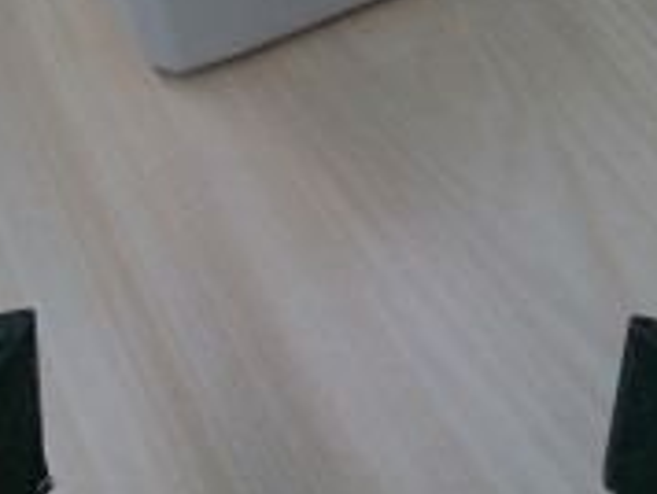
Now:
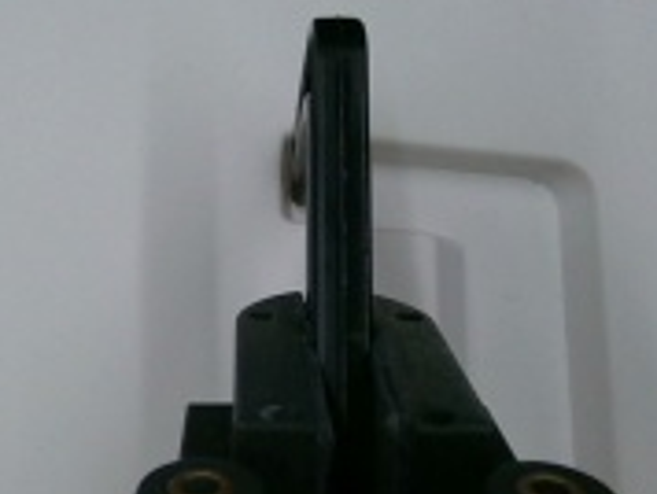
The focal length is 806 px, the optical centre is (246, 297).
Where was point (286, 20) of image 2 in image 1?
out of view
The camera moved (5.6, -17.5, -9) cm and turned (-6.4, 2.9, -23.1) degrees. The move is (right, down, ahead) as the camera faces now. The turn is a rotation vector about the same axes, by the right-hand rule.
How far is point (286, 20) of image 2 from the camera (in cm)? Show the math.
In image 1: out of view, so can't triangulate
Depth ≈ 16.2 cm
